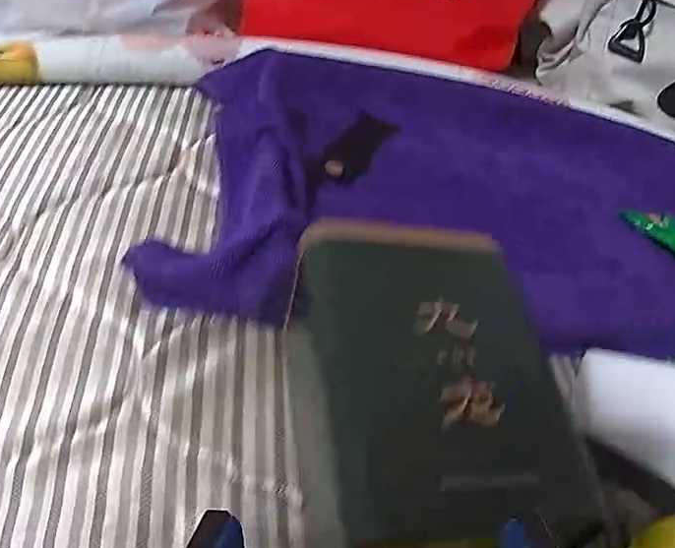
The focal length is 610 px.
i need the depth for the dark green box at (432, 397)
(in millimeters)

165 millimeters

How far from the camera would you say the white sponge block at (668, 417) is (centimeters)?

21.2 centimeters

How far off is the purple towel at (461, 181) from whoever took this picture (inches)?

14.5 inches

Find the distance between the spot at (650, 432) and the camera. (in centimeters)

21.1 centimeters

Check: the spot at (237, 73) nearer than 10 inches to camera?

nope

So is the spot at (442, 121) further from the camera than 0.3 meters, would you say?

yep

